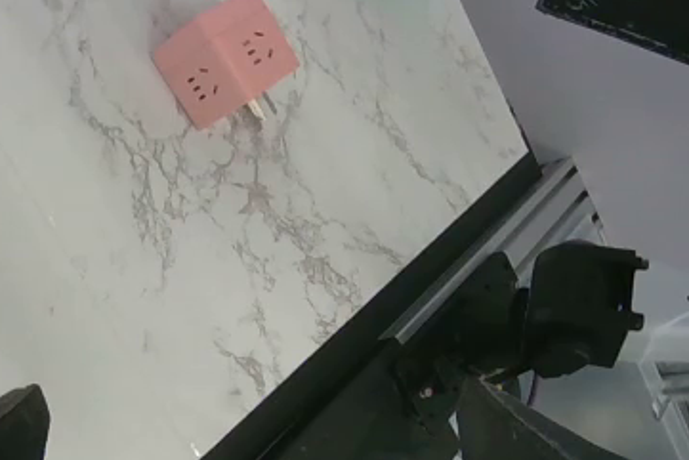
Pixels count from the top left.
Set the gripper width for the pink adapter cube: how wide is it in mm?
78 millimetres
